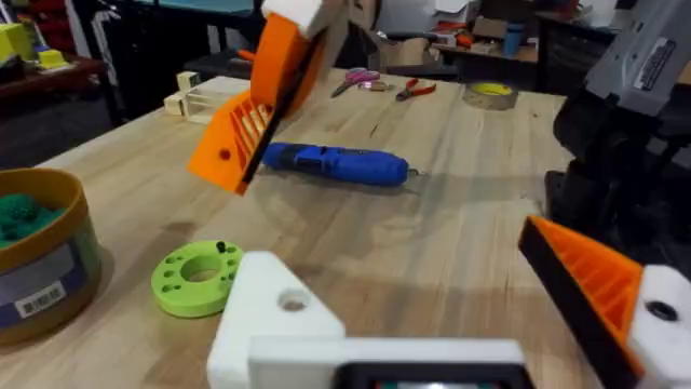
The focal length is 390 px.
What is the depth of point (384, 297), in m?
0.372
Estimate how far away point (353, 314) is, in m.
0.355
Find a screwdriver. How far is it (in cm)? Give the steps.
Location: (361, 166)
Edges: (339, 179), (343, 148)
Apparent size = √((343 − 339)² + (179 − 148)²) = 31 px
Physical size ≈ 4.2 cm
Distance from the camera = focal length × physical size / apparent size = 390 × 4.2 / 31 = 52.8 cm
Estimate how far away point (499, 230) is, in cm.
46.1
